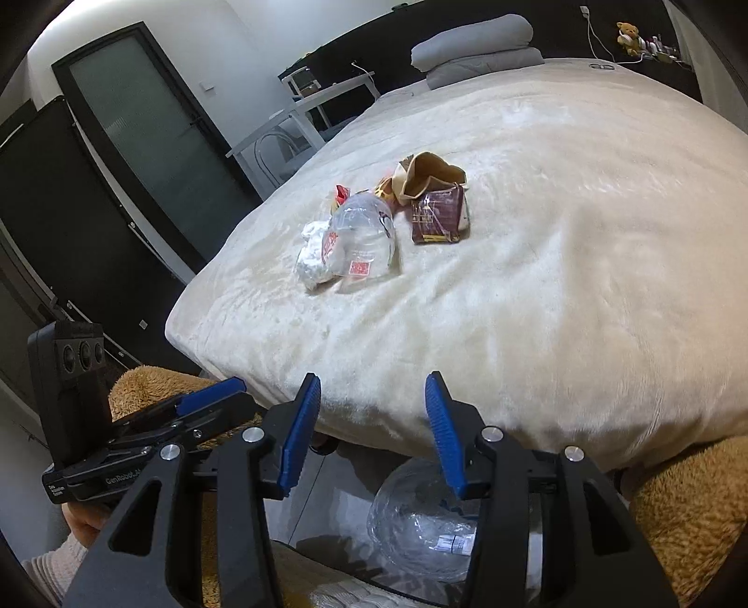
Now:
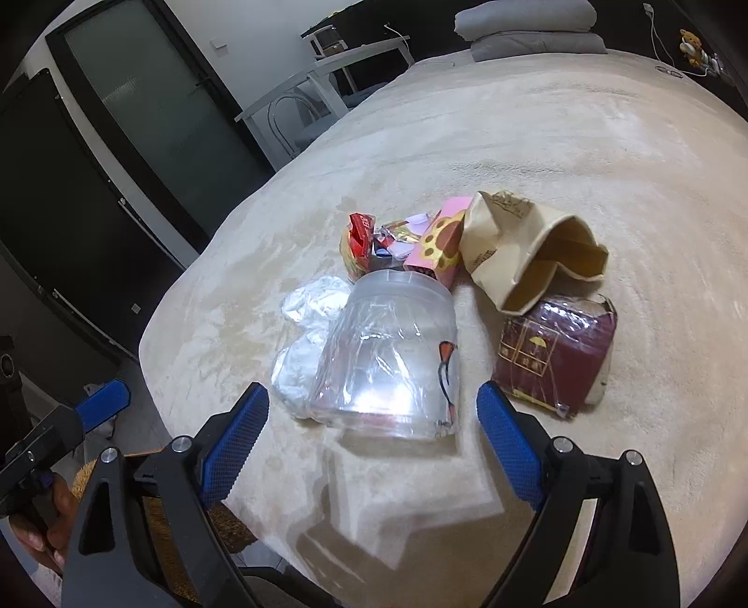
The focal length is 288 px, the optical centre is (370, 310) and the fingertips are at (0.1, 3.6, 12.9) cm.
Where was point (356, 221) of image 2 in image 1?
[339, 188]
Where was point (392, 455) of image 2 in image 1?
[367, 286]
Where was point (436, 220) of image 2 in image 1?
[381, 181]
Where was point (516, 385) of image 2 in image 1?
[423, 232]
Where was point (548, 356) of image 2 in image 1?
[432, 212]
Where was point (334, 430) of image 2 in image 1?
[334, 286]
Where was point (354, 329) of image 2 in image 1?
[338, 225]
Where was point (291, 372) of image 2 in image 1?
[310, 253]
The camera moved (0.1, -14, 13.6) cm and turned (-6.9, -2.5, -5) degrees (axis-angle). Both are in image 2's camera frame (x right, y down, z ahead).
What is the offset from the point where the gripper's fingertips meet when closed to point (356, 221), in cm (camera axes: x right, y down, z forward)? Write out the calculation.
Same point in image 1: (339, 188)
Lens distortion: too large to triangulate
Depth ~ 19.3 cm
Right of the camera ~ -1.0 cm
Down from the camera ~ -6.2 cm
From the fingertips = (right, down, depth) - fingertips = (-1.0, -6.2, 19.3) - (0.1, 3.6, 12.9) = (-1.1, -9.8, 6.4) cm
Between the fingers? no
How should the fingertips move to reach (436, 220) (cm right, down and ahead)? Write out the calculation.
Same point in image 1: (381, 181)
Lens distortion: too large to triangulate
Depth ~ 17.6 cm
Right of the camera ~ 4.3 cm
Down from the camera ~ -5.8 cm
From the fingertips = (right, down, depth) - fingertips = (4.3, -5.8, 17.6) - (0.1, 3.6, 12.9) = (4.2, -9.4, 4.7) cm
Between the fingers? no
